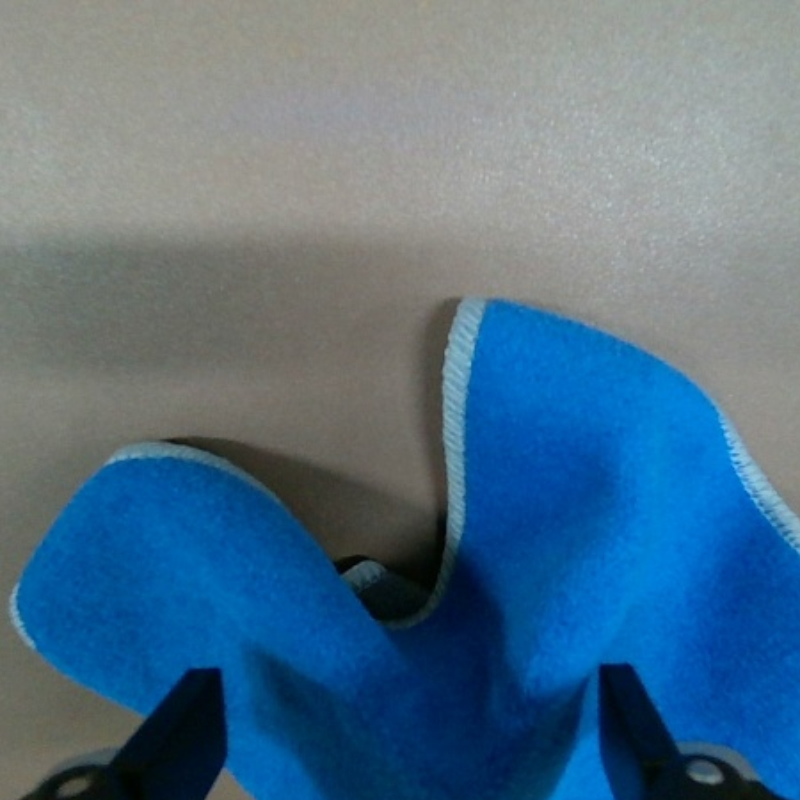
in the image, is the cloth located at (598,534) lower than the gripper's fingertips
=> No
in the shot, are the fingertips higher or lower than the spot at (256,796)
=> Higher
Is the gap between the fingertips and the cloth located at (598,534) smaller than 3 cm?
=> No
